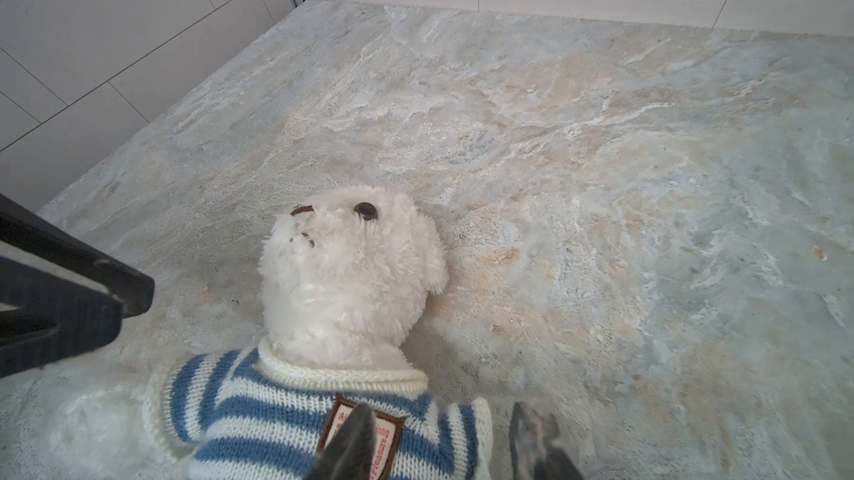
Quick check: fingertips to the sleeve located at (471, 429), along the approach axis, how far? A rough figure will do. Tell me briefly. 4cm from the fingertips.
need to line up on the sleeve located at (471, 429), how much each way
A rough figure will do. Answer in a sentence. Go 2cm right and 6cm down.
